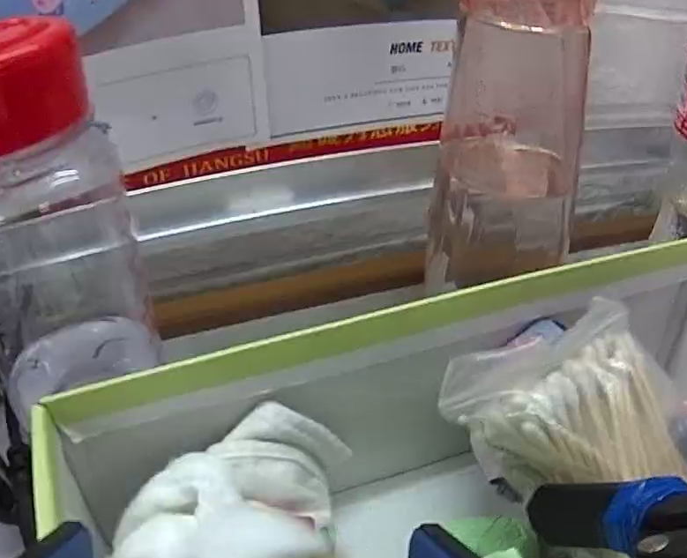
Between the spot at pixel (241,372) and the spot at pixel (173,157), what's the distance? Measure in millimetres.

around 144 mm

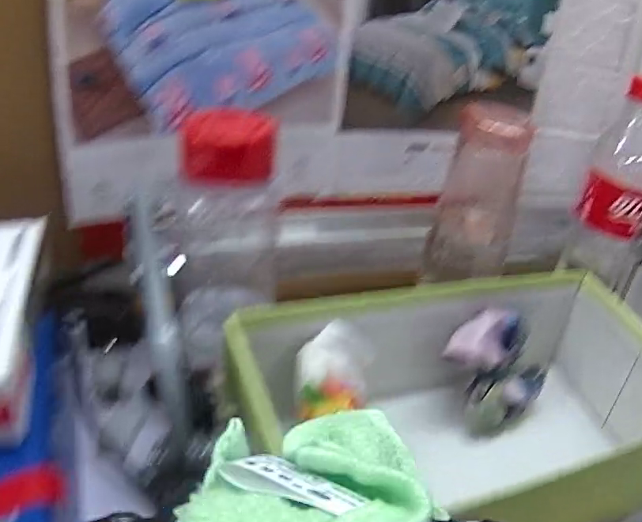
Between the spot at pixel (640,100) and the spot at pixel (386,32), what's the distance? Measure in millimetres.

around 201 mm

